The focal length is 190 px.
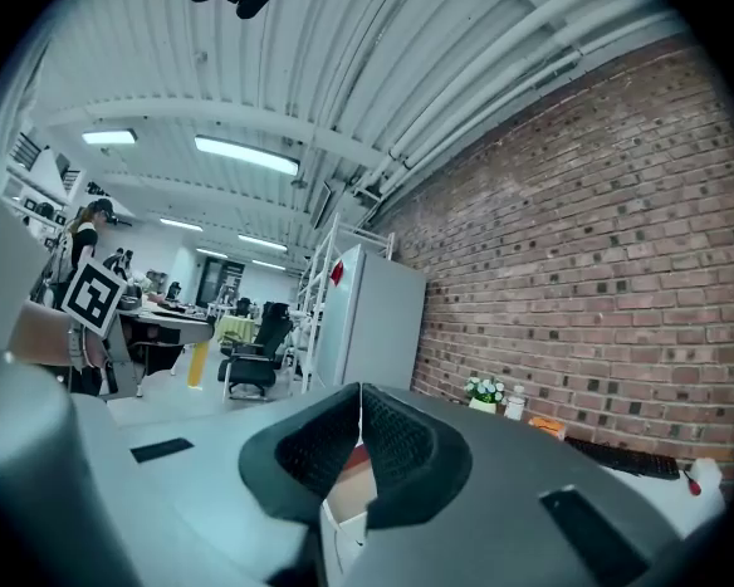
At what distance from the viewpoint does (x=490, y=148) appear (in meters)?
0.961

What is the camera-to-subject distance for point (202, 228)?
136.28 inches

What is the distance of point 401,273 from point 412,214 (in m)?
0.855

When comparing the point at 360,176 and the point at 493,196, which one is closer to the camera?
the point at 493,196

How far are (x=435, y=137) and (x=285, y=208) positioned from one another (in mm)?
2773

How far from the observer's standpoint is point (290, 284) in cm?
427.9

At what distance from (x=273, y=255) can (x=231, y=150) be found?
2876 millimetres

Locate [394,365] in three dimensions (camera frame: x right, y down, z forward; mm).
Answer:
(166, 440, 1120)

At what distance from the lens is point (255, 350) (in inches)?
70.87

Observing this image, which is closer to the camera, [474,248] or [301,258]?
[474,248]

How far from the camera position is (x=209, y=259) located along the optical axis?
12.685 feet

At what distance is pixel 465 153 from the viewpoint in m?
1.174

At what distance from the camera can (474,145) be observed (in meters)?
1.095

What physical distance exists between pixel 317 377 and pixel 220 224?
4.599 m

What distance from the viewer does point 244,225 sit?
3.749 metres

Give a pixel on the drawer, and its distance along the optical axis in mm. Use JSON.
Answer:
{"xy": [353, 471], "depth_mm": 579}

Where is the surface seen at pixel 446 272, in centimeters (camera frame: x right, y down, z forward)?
(52.9, -14.2, 120.7)

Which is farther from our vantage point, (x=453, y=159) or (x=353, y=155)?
(x=353, y=155)
